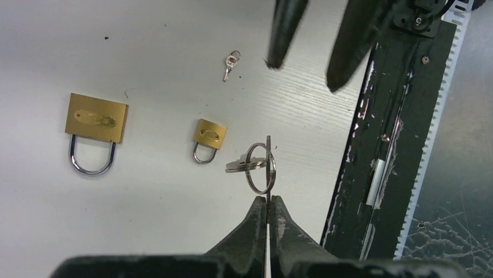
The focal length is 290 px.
In real life, the brass padlock seen at column 211, row 131 is about 0.060 m long.
A grasp on the brass padlock seen at column 211, row 131 requires a jaw opening of about 0.037 m.
From the viewpoint of this photo, the small key seen at column 233, row 57 is 0.387 m away.
